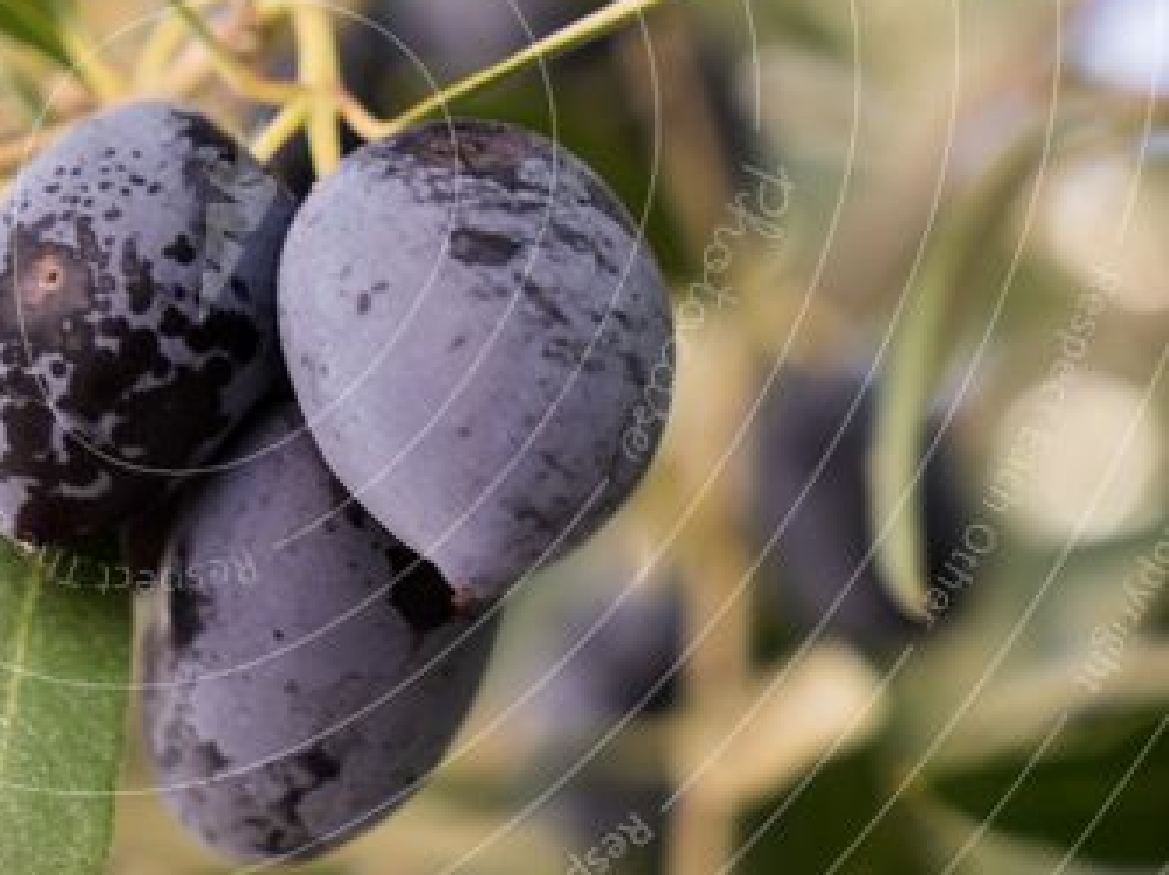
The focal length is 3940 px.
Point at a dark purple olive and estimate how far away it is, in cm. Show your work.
Pixel: (477, 344)
Edge pixels: (414, 131), (540, 565)
Apparent span = √((540 - 414)² + (565 - 131)²) = 452 px
Physical span ≈ 2.1 cm
Distance = focal length · physical span / apparent span = 3940 · 2.1 / 452 = 18.3 cm
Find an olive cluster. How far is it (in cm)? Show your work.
Pixel: (309, 432)
Edge pixels: (302, 852), (337, 166)
Apparent span = √((337 - 302)² + (852 - 166)²) = 687 px
Physical span ≈ 3.3 cm
Distance = focal length · physical span / apparent span = 3940 · 3.3 / 687 = 18.9 cm
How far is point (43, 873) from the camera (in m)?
0.204
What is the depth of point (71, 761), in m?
0.204
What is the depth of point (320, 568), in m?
0.191
